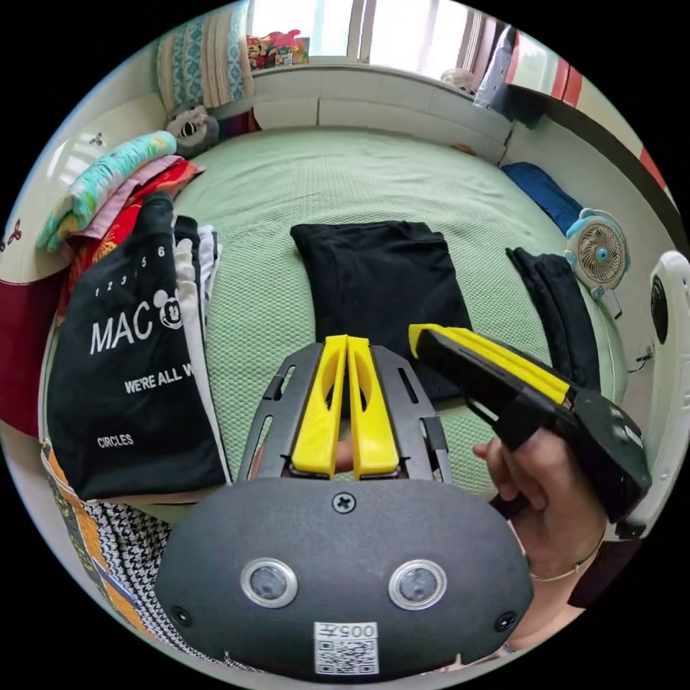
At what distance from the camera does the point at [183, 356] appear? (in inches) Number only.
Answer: 7.1
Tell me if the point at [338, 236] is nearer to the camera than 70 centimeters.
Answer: Yes
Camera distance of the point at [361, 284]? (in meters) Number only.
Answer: 0.300
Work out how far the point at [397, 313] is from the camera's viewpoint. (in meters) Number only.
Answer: 0.297
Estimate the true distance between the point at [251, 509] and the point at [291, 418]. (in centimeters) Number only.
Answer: 3.8
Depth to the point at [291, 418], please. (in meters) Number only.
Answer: 0.076
